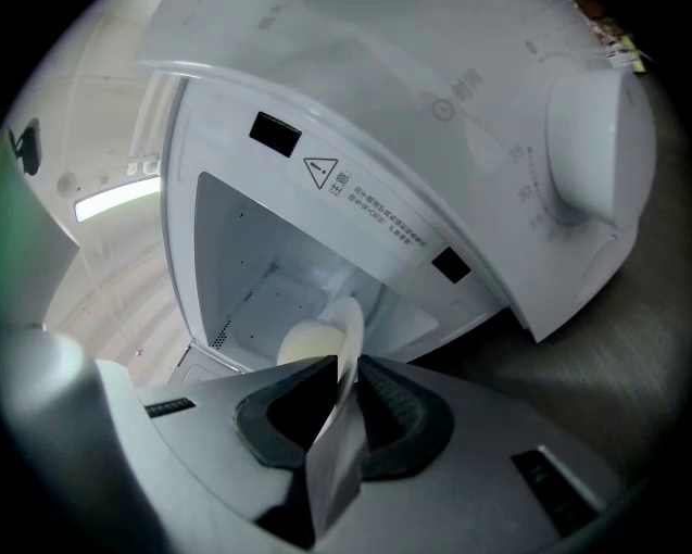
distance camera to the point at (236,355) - 9.2 inches
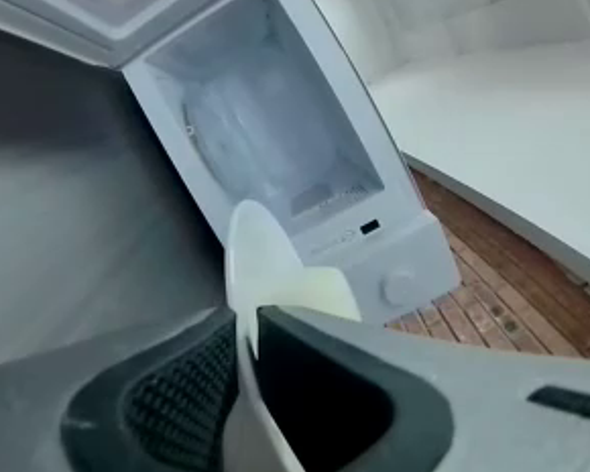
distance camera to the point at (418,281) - 14.1 inches
